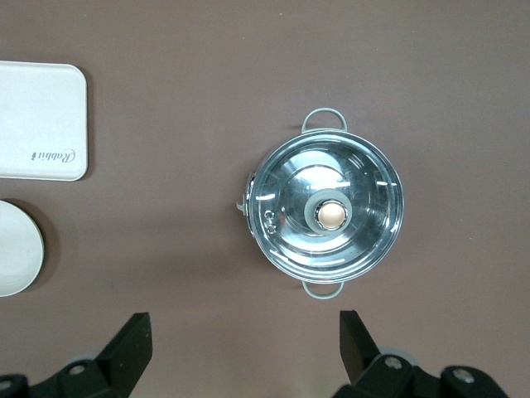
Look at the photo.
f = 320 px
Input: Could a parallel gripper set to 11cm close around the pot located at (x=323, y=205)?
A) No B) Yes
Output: A)
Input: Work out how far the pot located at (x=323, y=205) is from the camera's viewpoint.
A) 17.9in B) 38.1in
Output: A)
